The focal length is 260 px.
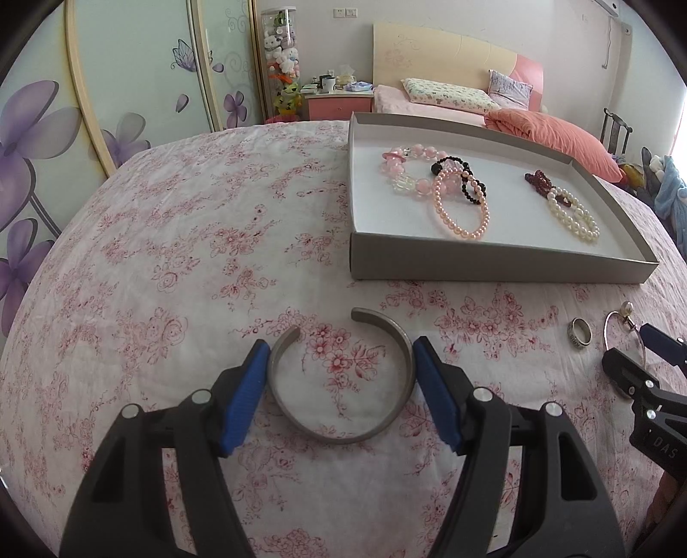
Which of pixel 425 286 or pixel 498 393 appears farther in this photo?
pixel 425 286

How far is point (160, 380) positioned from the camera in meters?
0.11

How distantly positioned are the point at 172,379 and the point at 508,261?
197mm

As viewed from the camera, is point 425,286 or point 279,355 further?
point 425,286

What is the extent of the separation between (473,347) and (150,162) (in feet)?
1.51

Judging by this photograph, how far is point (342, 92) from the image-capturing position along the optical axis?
4.903 feet

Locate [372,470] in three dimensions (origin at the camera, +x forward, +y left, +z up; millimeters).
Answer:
(90, -13, -80)

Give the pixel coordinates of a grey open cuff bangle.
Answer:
(387, 423)

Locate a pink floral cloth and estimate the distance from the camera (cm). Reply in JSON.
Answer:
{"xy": [172, 258], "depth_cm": 16.7}

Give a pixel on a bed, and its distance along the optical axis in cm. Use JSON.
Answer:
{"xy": [515, 116], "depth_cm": 88.4}

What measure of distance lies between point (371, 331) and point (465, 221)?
0.12 meters

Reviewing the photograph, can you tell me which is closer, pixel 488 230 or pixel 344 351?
pixel 344 351

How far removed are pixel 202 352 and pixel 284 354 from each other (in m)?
0.05

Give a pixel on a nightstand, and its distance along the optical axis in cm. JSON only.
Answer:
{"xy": [339, 105], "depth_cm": 154.3}

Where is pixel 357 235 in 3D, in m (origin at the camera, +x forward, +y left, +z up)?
(0.123, -0.007, 0.021)

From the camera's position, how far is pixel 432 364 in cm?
9.5

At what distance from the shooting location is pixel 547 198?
0.21 metres

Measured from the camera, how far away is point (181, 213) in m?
0.20

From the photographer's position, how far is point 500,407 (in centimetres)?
6.5

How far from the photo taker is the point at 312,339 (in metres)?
0.13

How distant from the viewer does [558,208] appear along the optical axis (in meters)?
0.19
